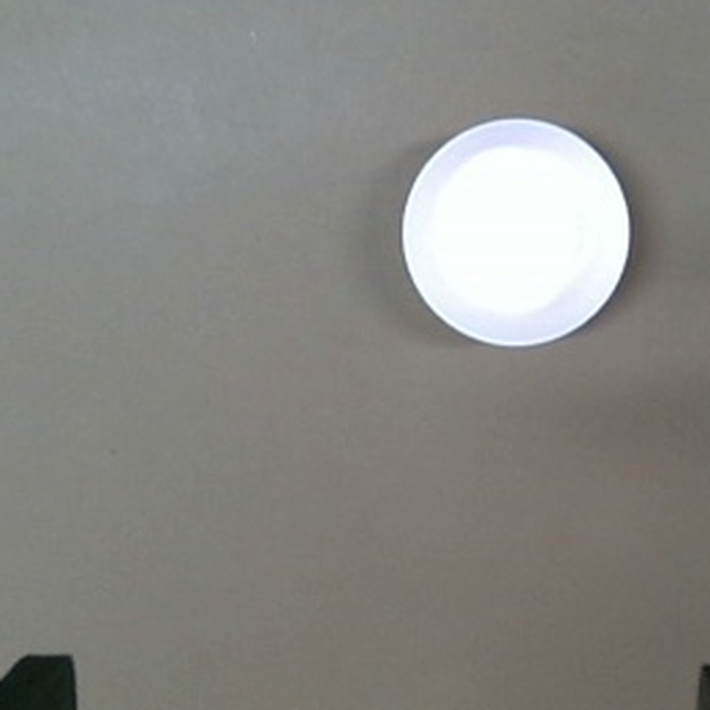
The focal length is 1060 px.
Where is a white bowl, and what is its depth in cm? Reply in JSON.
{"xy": [518, 232], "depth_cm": 59.4}
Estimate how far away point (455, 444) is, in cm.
61.9
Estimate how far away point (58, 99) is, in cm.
59.9
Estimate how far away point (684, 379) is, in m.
0.608
